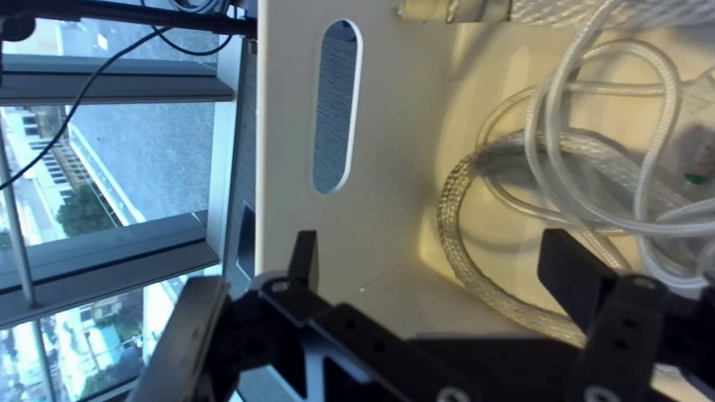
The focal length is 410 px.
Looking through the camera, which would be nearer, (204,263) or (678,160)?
(678,160)

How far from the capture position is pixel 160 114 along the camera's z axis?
2393 millimetres

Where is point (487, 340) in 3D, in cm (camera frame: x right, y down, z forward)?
(3.0, 3.2, 9.4)

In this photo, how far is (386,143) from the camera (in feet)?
0.934

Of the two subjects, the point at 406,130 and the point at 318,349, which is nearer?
the point at 318,349

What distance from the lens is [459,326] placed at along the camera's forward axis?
0.302 meters

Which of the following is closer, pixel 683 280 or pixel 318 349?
pixel 318 349

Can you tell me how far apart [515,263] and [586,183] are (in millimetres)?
76

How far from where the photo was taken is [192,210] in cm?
240.1

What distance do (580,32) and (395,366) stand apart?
23.2 cm

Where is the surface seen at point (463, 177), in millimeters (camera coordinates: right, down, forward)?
(80, -18, 309)

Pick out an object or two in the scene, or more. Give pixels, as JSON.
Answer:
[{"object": "braided cable", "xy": [453, 234]}]

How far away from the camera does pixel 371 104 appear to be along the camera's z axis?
26.1 centimetres

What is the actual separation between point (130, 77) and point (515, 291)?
1.885 metres

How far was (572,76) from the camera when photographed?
0.796ft

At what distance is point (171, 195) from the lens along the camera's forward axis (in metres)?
2.539

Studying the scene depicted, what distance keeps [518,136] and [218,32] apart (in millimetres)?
319

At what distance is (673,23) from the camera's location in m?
0.205
